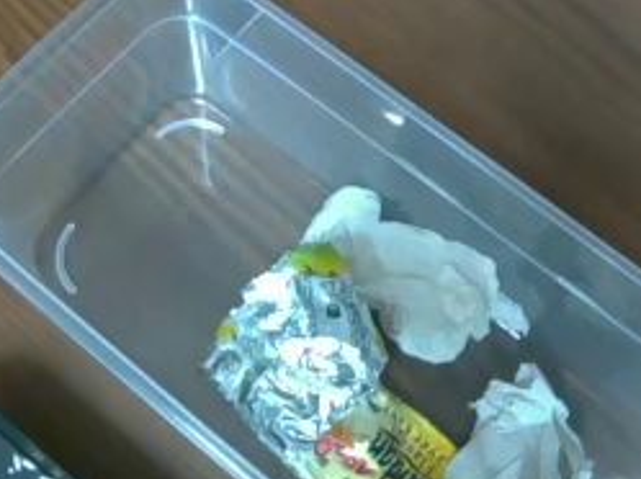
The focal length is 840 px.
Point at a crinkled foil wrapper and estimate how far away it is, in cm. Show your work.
Location: (297, 361)
Edges: (247, 284), (351, 409)
Apparent size = √((351 - 247)² + (409 - 284)²) = 163 px
Actual size ≈ 6.2 cm
Depth = focal length · actual size / apparent size = 840 · 6.2 / 163 = 32.0 cm
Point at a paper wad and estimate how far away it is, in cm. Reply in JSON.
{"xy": [521, 472], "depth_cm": 31.7}
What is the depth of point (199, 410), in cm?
34.5
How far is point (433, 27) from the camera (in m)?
0.427
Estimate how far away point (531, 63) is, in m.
0.424
